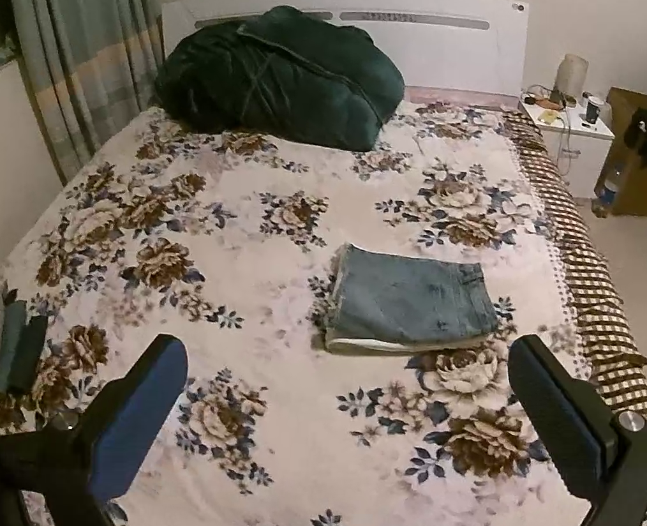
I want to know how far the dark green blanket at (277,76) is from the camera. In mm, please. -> 1307
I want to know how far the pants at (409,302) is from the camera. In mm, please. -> 786
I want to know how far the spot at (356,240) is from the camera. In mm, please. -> 1014
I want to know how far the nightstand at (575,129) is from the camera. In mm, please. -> 1493
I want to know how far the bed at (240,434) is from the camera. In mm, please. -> 684
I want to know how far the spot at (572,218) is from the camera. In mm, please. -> 1025
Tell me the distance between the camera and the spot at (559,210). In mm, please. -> 1051
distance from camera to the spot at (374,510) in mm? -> 577
